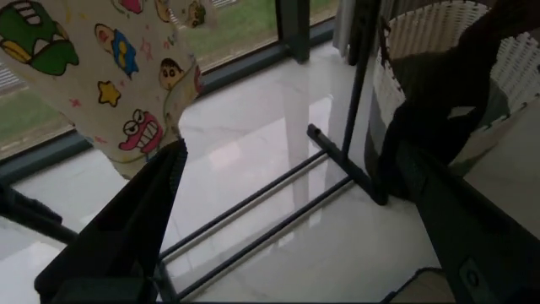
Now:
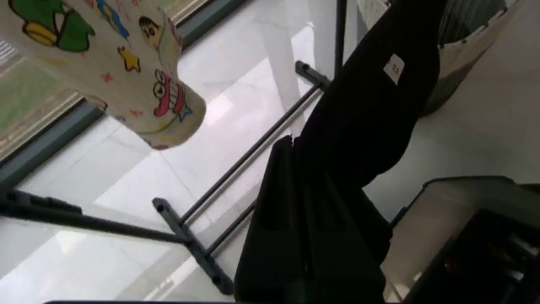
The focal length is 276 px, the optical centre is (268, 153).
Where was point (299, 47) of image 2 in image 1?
[315, 115]
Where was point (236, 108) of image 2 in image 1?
[244, 156]
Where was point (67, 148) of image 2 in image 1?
[73, 159]
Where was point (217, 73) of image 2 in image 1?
[233, 121]
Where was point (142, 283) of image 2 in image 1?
out of view
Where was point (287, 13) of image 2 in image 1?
[309, 82]
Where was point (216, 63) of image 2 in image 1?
[235, 111]
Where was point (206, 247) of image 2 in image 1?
[177, 292]
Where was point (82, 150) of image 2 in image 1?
[85, 165]
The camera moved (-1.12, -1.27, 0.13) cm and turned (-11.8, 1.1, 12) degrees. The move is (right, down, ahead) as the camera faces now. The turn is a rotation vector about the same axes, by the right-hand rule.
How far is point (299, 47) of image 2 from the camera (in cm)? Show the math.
In image 1: (315, 115)
Lens distortion: small
Corrected for the turn = (315, 115) rotated by (11.8, -1.1, -12) degrees = (296, 46)
Shift in x = 296 - 299 = -3 px, too small to triangulate
Depth by eye ≈ 113.7 cm
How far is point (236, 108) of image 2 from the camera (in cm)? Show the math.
In image 1: (244, 156)
Lens distortion: small
Corrected for the turn = (244, 156) rotated by (11.8, -1.1, -12) degrees = (233, 104)
Shift in y = 104 - 108 = -4 px, too small to triangulate
Depth by eye ≈ 106.9 cm
